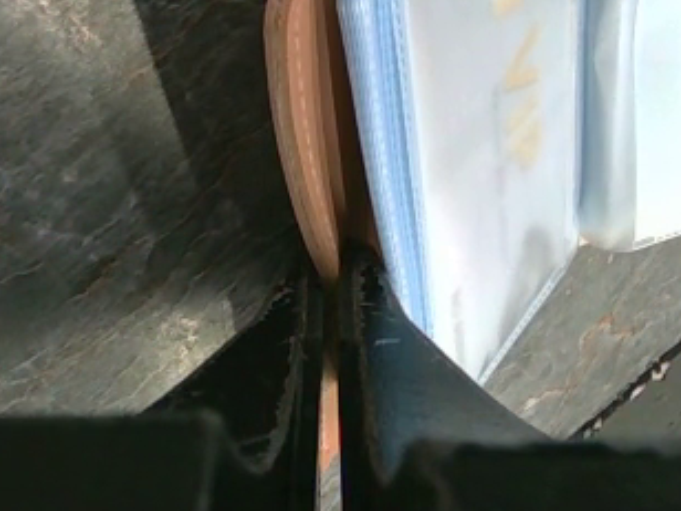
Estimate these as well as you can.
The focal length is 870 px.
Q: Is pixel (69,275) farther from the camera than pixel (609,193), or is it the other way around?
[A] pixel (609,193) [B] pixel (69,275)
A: A
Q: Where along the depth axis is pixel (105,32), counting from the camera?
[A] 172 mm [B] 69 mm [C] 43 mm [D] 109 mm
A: D
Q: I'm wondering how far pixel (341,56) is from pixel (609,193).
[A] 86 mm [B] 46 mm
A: A
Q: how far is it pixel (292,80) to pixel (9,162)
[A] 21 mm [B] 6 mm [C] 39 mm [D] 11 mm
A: C
